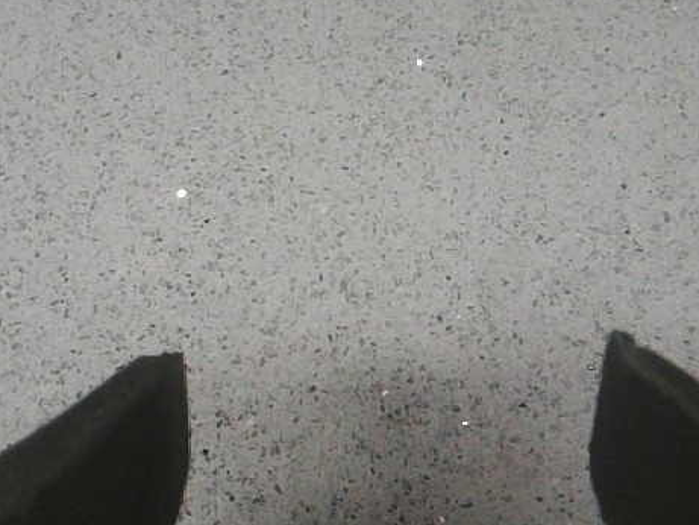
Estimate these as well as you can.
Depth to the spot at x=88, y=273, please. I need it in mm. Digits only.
296

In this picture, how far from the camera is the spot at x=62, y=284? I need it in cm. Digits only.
29.6

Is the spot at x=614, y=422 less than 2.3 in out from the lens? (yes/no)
no

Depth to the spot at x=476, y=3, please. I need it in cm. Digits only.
32.5

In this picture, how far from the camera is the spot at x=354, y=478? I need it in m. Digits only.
0.261

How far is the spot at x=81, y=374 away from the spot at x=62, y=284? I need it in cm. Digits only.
3.7

